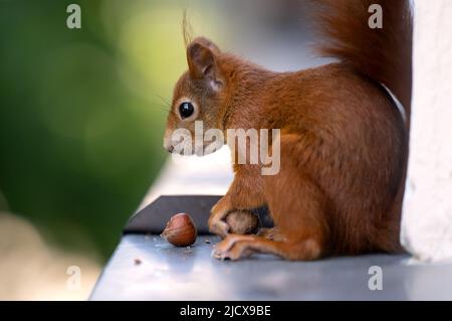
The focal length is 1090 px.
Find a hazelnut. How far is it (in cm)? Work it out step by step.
Location: (180, 230)
Edge pixels: (166, 239), (192, 222)
Span in pixels = √((192 - 166)² + (239 - 222)²) = 31 px
Real span ≈ 1.6 cm
Depth = focal length · real span / span in pixels = 1090 · 1.6 / 31 = 56.3 cm
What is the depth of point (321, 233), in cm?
51.7
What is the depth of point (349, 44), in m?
0.54
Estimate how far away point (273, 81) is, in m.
0.56
